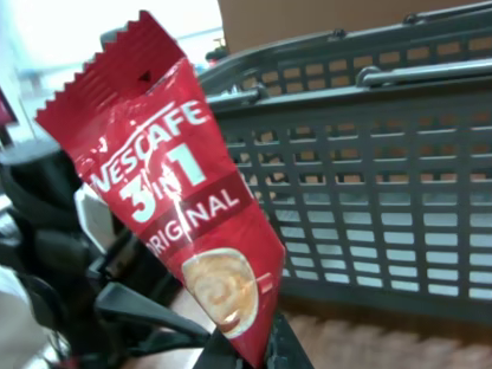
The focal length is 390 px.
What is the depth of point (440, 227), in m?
0.343
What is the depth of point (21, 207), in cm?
32.6
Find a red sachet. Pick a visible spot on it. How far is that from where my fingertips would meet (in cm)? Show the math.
Where the fingertips would meet: pixel (254, 326), depth: about 9.5 cm
Red sachet: pixel (129, 117), depth: about 7.5 cm
Ahead = object depth - fingertip depth = 7.5 - 9.5 = -2.0 cm
Right of the fingertips: about -2.4 cm
Down from the fingertips: about -4.8 cm
Total distance = sqrt(ahead^2 + right^2 + down^2) = sqrt((-2.0)^2 + (-2.4)^2 + (-4.8)^2) = 5.7 cm
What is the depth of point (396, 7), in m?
0.691
